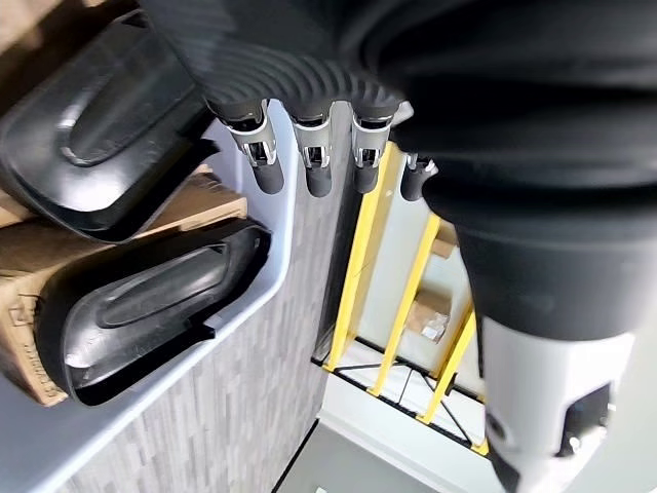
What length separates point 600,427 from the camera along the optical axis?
0.224ft

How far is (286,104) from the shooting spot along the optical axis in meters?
0.098

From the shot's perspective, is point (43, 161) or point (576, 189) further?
point (43, 161)

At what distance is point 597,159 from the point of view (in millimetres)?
45

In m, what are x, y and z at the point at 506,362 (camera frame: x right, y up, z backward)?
(0.037, -0.021, -0.070)

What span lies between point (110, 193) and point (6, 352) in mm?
161

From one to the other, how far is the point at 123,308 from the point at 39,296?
0.069m

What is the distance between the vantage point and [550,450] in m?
0.072

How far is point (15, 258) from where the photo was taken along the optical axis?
26.2 centimetres

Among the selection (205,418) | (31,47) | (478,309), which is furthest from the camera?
(205,418)

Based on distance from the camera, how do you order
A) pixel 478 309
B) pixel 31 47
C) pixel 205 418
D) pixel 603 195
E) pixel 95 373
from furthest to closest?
1. pixel 205 418
2. pixel 95 373
3. pixel 31 47
4. pixel 478 309
5. pixel 603 195

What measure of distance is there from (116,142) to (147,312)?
0.173 m

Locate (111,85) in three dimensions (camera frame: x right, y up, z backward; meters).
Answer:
(-0.195, 0.156, -0.281)

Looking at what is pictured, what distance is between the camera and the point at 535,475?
0.248 feet

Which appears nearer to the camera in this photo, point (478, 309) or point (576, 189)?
point (576, 189)

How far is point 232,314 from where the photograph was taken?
17.48 inches

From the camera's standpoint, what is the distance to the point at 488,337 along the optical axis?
73 mm

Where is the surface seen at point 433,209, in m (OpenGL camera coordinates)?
(0.021, 0.012, -0.070)

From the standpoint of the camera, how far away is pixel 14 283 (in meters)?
0.249

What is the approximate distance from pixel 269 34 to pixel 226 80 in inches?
0.98

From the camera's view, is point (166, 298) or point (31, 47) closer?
point (31, 47)

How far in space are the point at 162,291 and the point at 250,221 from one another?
14.4 cm

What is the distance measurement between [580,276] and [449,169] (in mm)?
29
